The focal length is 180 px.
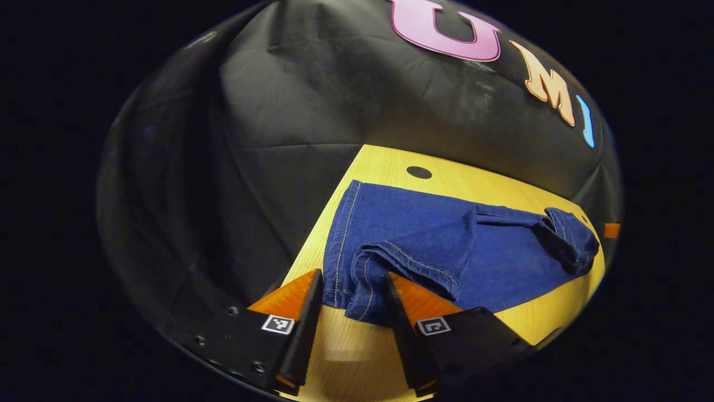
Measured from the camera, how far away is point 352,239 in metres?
0.193

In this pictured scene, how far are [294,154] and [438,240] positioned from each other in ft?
1.325

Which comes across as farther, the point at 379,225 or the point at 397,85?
the point at 397,85

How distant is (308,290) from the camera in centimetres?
10.8

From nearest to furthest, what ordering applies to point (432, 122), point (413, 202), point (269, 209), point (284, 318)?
point (284, 318) < point (413, 202) < point (432, 122) < point (269, 209)

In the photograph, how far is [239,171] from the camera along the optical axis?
0.411 m

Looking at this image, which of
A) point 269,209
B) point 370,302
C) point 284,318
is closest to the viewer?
point 284,318

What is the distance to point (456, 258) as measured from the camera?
0.155 meters

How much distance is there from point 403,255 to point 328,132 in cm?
37.6

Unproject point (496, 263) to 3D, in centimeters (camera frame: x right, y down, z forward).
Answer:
(17.4, 8.3, 16.0)

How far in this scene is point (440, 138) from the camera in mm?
384

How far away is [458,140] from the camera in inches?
14.73

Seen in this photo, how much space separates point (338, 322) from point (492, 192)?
1.308 feet

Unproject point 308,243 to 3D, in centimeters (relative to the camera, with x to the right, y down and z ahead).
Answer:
(-5.5, 5.0, 19.4)

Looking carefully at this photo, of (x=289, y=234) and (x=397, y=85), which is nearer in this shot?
(x=397, y=85)

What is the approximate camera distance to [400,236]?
192 millimetres

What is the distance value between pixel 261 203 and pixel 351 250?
0.430 m

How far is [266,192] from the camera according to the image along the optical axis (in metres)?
0.481

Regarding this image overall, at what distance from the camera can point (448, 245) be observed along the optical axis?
6.83 inches

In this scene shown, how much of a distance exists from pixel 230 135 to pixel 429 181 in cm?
50.0

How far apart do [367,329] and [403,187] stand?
24.6 cm

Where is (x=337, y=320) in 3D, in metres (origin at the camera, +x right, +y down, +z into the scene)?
(-0.016, 0.111, 0.121)

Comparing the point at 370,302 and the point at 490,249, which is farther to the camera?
the point at 490,249
